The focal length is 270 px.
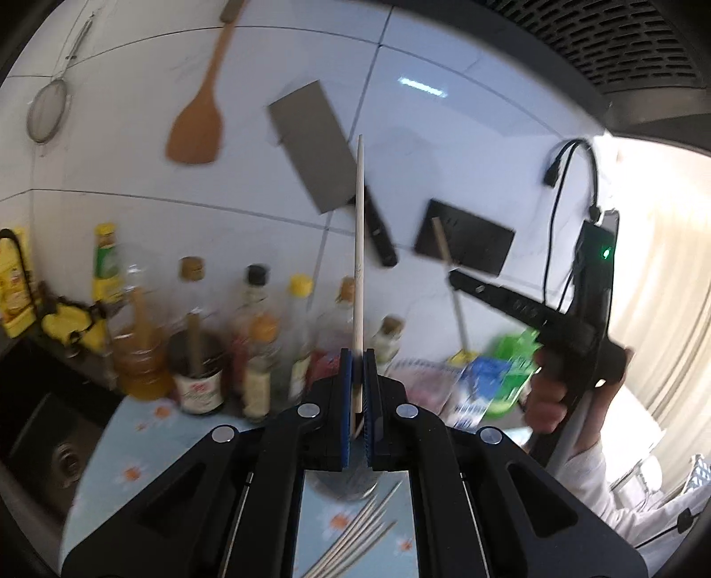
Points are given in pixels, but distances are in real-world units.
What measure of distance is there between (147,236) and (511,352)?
0.727m

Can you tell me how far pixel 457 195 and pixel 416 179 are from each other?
2.82 inches

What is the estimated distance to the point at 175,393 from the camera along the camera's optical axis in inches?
13.94

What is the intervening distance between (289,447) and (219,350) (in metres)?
0.375

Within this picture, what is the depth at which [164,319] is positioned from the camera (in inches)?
16.95

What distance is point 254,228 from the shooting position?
387mm

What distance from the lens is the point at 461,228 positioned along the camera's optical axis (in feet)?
1.321

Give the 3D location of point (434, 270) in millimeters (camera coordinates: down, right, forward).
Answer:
(-31, 131, 438)

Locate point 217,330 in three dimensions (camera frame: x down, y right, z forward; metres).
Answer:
(0.073, -0.247, 0.446)

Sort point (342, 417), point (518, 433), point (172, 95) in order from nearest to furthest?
point (342, 417) → point (172, 95) → point (518, 433)

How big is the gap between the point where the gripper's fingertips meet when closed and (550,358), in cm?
16.8

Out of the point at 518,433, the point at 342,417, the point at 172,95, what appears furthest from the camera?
the point at 518,433

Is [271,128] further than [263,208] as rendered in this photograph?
No

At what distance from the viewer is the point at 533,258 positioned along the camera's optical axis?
441 mm

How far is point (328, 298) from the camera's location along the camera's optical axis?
1.453 ft

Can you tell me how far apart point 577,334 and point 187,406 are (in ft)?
1.624

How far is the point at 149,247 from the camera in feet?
1.235

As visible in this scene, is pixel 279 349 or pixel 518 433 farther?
pixel 518 433

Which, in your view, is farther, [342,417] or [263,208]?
[263,208]

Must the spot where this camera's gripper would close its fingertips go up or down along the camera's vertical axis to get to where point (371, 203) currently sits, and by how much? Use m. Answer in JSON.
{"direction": "up", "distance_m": 0.153}

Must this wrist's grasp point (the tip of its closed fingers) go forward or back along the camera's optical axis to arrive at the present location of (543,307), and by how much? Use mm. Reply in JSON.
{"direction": "forward", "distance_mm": 27}

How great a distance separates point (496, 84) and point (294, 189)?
1.231 ft

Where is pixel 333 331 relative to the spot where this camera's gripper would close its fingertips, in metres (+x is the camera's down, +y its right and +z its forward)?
(0.028, -0.031, 0.276)

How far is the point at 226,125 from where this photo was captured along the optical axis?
1.040ft

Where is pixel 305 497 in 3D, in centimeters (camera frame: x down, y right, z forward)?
(29.6, -7.0, 30.4)

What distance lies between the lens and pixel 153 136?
301mm

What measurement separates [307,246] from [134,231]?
1.056ft
